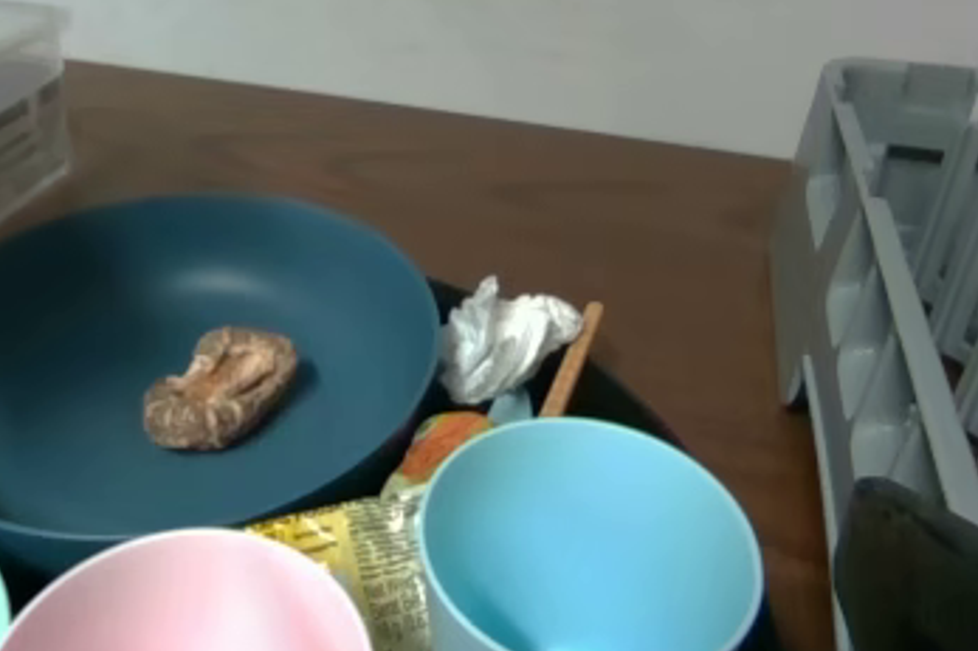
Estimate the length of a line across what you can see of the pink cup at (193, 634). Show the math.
True span ≈ 7.2 cm
Opposite edges: (9, 634), (364, 634)
Apparent span = 364 - 9 = 355 px
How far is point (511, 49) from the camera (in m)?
0.611
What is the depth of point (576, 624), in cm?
25.7
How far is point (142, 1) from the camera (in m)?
0.696
